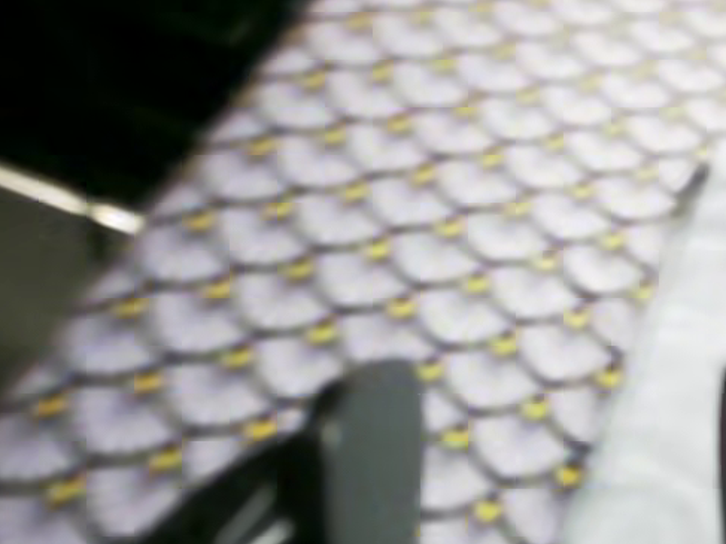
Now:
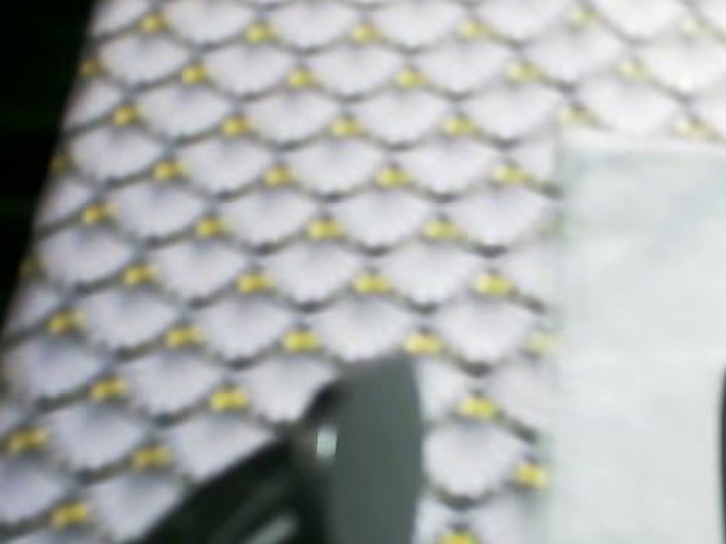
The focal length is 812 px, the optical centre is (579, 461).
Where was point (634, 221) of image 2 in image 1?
out of view
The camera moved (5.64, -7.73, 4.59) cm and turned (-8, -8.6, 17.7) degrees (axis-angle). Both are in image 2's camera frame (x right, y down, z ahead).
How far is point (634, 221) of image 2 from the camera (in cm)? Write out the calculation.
Same point in image 1: out of view, so can't triangulate
Estimated depth ≈ 24.8 cm
